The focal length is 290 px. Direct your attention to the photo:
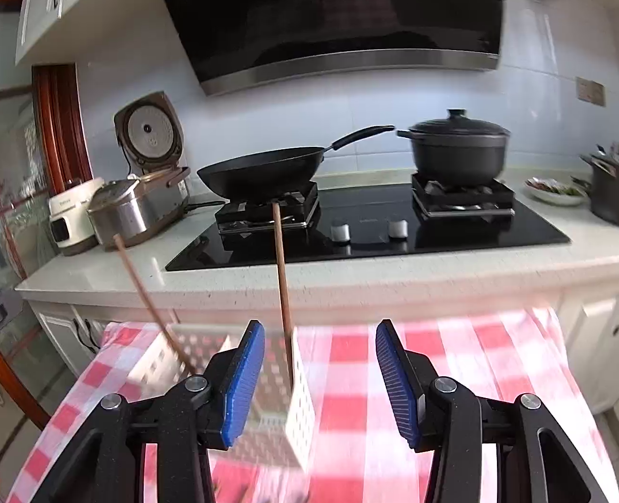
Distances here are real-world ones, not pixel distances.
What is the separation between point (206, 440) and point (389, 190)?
0.804m

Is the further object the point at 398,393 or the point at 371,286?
the point at 371,286

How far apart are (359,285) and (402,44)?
2.197 ft

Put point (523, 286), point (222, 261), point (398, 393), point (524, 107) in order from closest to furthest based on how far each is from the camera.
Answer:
1. point (398, 393)
2. point (523, 286)
3. point (222, 261)
4. point (524, 107)

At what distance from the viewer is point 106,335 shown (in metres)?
0.531

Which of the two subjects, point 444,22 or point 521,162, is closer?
point 444,22

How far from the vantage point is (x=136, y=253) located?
668 millimetres

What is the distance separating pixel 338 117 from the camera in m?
0.851

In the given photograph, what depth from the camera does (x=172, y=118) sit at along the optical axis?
2.633ft

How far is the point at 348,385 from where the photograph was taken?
1.161ft

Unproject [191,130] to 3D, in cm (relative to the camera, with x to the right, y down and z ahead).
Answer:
(-42.3, -43.1, 93.2)

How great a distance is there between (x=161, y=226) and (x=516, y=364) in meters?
0.884

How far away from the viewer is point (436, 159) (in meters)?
0.541

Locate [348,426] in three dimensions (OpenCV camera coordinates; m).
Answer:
(0.044, 0.202, 0.296)

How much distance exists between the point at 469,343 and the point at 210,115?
38.85 inches

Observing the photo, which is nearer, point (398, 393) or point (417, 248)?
point (398, 393)

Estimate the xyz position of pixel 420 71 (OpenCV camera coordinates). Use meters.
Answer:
(0.337, -0.558, 0.741)

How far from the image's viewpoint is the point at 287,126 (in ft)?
2.906

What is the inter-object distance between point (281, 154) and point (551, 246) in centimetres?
68.1

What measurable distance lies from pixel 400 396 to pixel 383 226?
50.6 cm

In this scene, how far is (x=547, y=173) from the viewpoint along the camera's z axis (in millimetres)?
752

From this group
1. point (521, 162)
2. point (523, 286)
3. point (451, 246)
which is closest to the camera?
point (523, 286)

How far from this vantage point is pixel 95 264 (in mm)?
667
